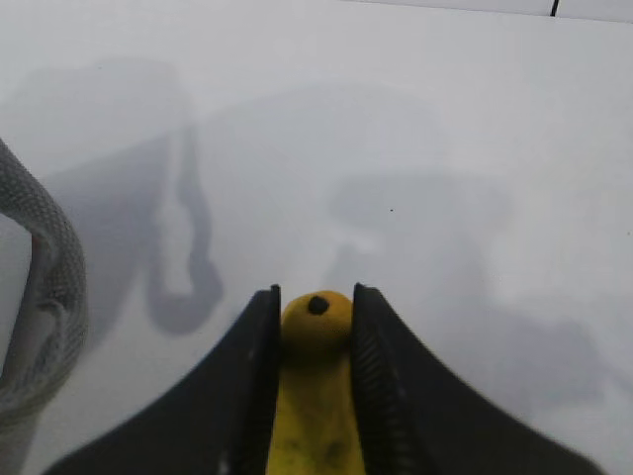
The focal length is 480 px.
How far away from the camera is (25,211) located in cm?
15.0

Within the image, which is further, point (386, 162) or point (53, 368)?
point (386, 162)

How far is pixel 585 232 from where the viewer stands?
0.240 metres

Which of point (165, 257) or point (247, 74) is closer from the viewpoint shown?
point (165, 257)

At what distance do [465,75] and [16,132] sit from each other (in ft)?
1.072

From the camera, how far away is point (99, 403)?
0.695 ft

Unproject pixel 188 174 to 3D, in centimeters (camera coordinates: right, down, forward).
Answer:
(-8.1, -2.8, 30.3)

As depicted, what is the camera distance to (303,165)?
294mm

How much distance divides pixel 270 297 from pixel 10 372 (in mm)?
177

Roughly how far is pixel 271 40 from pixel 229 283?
0.227 m

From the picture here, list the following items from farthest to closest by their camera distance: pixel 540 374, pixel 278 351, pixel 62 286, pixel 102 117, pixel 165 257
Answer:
pixel 102 117 > pixel 165 257 > pixel 540 374 > pixel 62 286 > pixel 278 351

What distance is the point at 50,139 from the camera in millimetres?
350

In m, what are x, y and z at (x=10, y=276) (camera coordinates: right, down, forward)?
(-0.165, 0.031, 0.263)

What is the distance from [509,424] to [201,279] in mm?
201

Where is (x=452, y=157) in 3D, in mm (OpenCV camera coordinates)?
(78, -36, 284)

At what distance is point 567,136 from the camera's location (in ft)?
0.928

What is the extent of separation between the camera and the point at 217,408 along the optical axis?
0.232 ft

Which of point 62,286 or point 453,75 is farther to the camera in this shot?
point 453,75

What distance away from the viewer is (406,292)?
23.1 cm

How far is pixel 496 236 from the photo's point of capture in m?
0.245

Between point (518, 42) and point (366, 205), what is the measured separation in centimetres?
18.1

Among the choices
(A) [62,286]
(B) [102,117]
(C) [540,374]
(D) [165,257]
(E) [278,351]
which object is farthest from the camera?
(B) [102,117]

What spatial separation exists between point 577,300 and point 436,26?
0.240m
